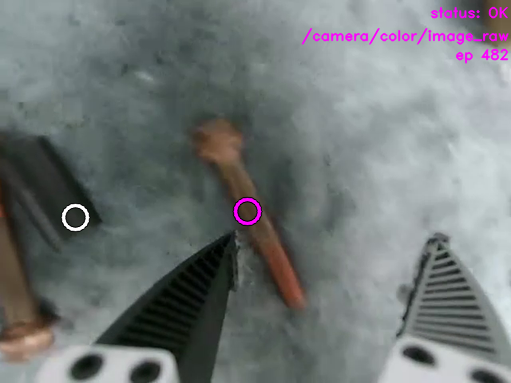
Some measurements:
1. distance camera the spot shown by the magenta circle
Depth: 12.7 cm.
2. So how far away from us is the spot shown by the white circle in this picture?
I'd estimate 11.2 cm.
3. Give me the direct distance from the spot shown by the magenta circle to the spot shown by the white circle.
~5.5 cm
